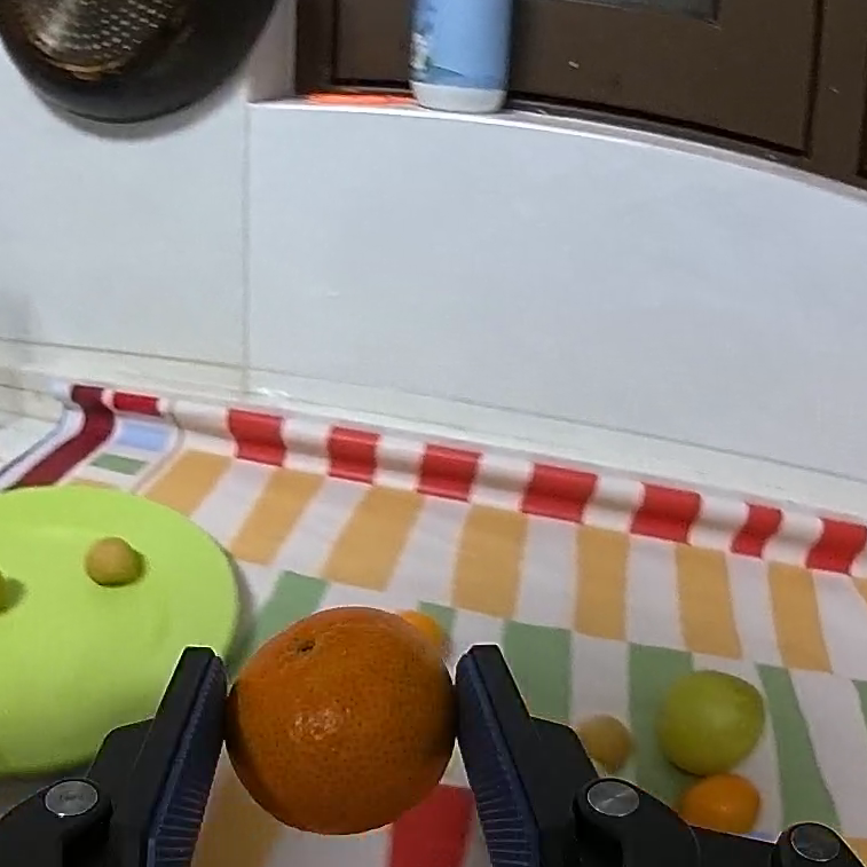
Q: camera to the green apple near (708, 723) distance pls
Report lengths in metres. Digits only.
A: 0.26
